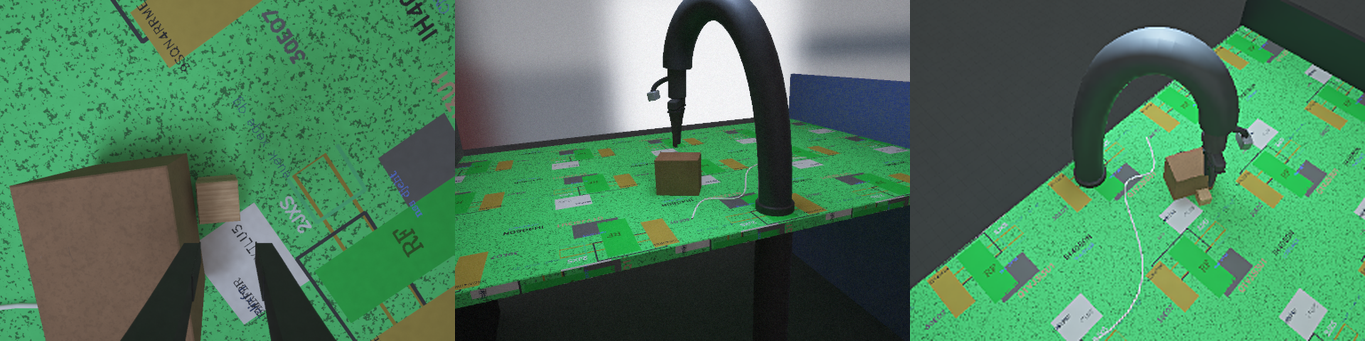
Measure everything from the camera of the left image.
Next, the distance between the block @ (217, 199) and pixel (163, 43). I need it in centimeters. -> 13.3
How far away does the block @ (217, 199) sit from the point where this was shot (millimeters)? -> 209
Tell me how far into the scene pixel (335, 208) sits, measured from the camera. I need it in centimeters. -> 24.7
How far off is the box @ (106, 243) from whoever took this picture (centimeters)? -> 14.2
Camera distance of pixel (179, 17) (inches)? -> 8.7
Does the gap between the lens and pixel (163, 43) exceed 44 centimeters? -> no
